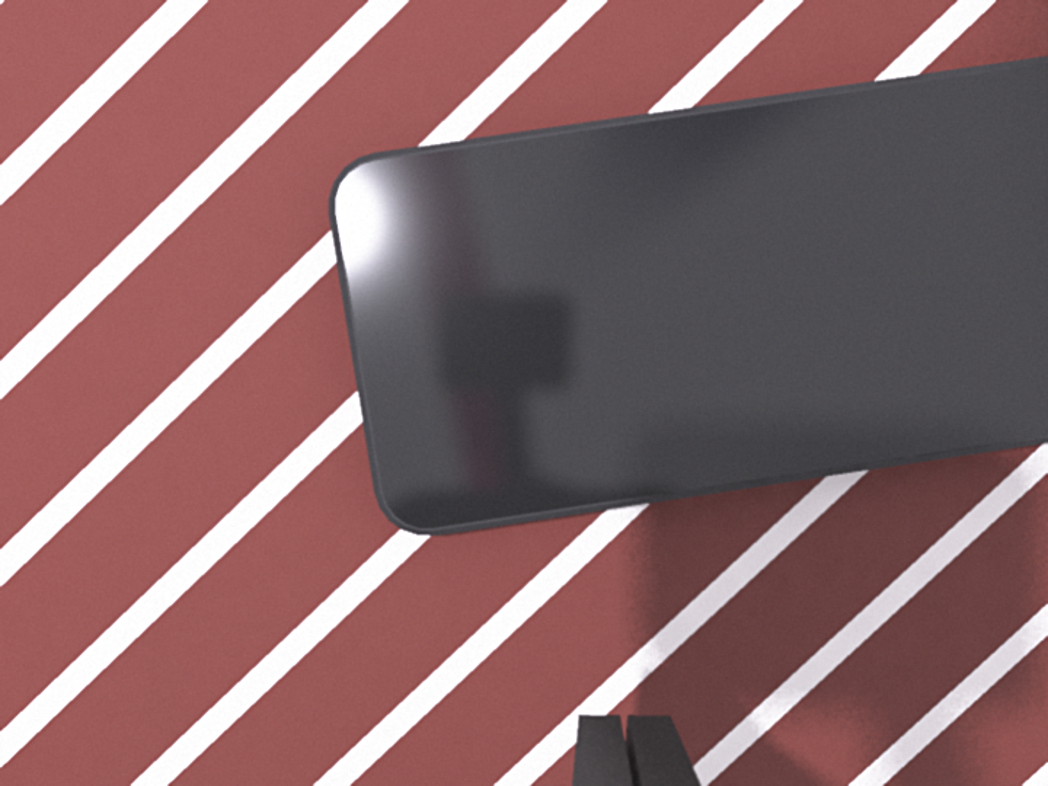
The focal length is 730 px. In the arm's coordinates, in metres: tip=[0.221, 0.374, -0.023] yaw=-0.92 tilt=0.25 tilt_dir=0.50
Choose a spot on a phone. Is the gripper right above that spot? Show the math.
Phone: pixel (699, 297)
Spot straight below the gripper: (584, 628)
Error right in the image ≈ 0.020 m
Error up in the image ≈ 0.068 m
Image right, in the arm's axes = (cos(yaw), sin(yaw)) = (cos(-0.92), sin(-0.92)) = (0.606, -0.796)
Image up, in the arm's axes = (-sin(yaw), cos(yaw)) = (0.796, 0.606)
Move = error right × image right + error up × image up = 0.020 × (0.606, -0.796) + 0.068 × (0.796, 0.606) = (0.066, 0.025) m
Target = tip + move = (0.221, 0.374) + (0.066, 0.025) = (0.287, 0.399) m
Length of the move = √(0.066² + 0.025²) = 0.071 m
Lined up (within 0.02 m)? 0.071 ≥ 0.02, so no
